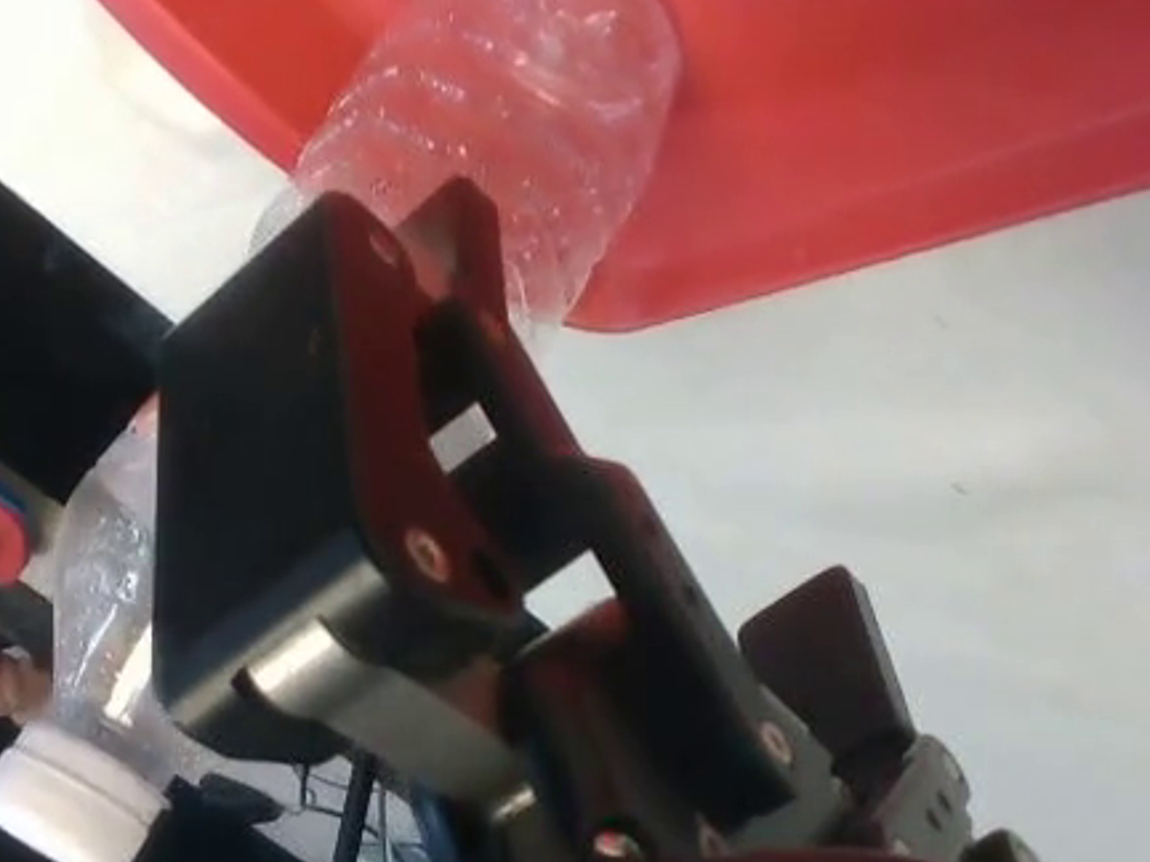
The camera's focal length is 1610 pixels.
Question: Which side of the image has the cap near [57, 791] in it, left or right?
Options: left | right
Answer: left

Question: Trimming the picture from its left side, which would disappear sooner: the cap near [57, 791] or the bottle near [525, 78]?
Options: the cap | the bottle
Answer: the cap

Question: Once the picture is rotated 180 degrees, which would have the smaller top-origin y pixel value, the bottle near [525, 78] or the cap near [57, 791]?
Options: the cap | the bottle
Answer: the cap

